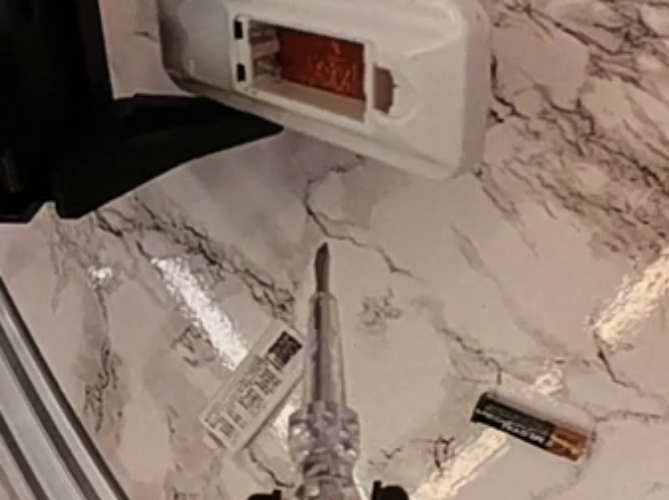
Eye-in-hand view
| closer to camera (the spot at (70, 334) vs the spot at (608, 195)) | spot at (608, 195) |
| est. distance the spot at (503, 191) to the spot at (280, 316) (inches) | 4.0 |
| the spot at (70, 334) distance from the spot at (221, 116) (inches) | 6.4 |
